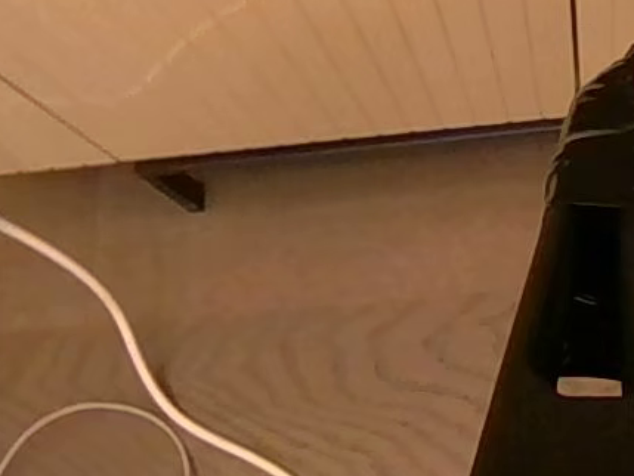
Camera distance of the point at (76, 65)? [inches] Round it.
The camera is 19in from the point at (76, 65).
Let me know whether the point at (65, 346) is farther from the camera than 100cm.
No
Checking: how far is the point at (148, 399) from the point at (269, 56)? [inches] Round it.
14in
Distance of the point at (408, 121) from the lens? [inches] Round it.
I'd estimate 22in.
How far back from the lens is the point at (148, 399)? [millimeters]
It's roughly 750mm from the lens.
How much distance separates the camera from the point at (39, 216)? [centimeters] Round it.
82cm from the camera.
